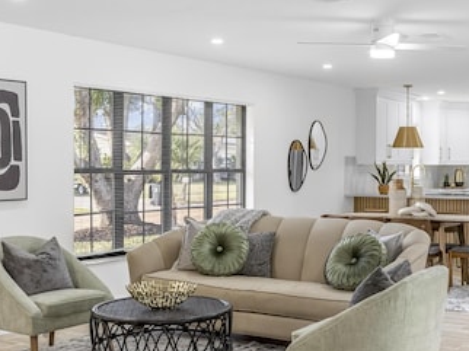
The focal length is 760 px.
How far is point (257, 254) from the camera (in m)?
5.875
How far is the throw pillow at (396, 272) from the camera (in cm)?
410.9
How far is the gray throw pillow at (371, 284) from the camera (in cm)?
384.8
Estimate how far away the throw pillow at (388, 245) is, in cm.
531.6
